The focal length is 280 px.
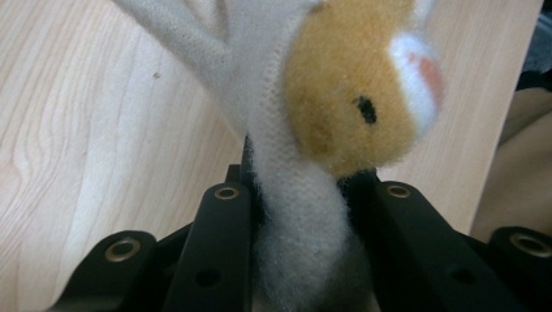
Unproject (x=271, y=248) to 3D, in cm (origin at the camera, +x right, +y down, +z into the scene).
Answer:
(-0.1, 2.5, 7.5)

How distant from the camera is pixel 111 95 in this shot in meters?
0.171

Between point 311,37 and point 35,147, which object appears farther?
point 35,147

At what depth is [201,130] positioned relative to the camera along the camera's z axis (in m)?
0.176

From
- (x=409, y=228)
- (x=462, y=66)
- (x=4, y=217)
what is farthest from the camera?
(x=462, y=66)

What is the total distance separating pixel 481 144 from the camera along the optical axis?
0.664 feet

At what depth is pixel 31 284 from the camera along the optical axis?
157mm

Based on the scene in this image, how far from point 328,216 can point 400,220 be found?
0.67 inches

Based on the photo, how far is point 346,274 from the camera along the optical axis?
72 millimetres

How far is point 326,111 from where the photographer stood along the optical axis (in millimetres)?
66

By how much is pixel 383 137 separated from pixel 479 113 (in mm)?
187

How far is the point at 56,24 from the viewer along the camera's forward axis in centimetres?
16.9

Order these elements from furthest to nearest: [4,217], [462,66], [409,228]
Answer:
1. [462,66]
2. [4,217]
3. [409,228]

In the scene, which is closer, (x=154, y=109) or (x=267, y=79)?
(x=267, y=79)

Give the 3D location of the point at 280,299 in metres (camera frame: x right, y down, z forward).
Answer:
(0.001, 0.037, 0.073)

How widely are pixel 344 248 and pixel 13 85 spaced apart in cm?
20.4

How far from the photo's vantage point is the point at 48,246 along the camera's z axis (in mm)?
160

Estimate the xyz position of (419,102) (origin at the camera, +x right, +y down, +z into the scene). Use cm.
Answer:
(3.3, -1.3, 6.5)

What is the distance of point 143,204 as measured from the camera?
168 mm

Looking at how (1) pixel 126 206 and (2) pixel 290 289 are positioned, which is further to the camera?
(1) pixel 126 206

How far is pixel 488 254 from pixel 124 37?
0.670ft

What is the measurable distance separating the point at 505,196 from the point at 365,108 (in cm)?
21.2

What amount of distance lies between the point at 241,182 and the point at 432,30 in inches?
7.82
